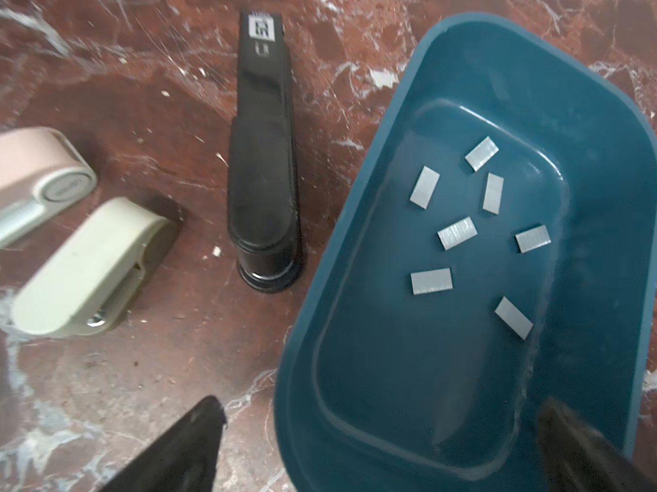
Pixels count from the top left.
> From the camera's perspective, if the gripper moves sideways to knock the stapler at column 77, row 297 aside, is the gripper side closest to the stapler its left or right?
left
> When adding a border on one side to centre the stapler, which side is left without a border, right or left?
right
